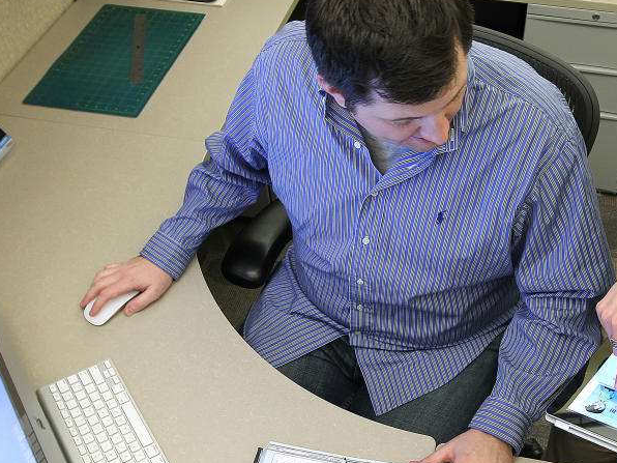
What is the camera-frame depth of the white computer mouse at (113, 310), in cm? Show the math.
Edges: (82, 311), (138, 294)
Real size parallel to the image plane ≈ 9.5 cm
Size in pixels = √((138 − 82)² + (311 − 294)²) = 59 px
Focal length ≈ 720 px
Depth = focal length × real size ÷ size in pixels = 720 × 9.5 ÷ 59 = 115.9 cm
